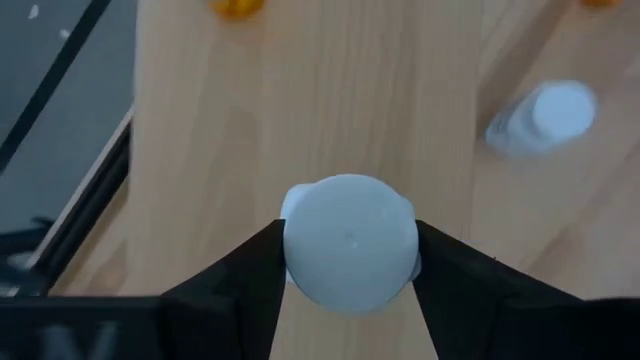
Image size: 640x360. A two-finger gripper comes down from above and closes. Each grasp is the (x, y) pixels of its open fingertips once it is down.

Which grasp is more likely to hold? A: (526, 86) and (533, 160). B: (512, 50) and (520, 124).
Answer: A

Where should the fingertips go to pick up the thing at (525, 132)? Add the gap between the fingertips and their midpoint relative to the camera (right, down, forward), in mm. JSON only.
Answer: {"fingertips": [[523, 82], [552, 162]], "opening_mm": 66, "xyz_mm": [168, -47, 250]}

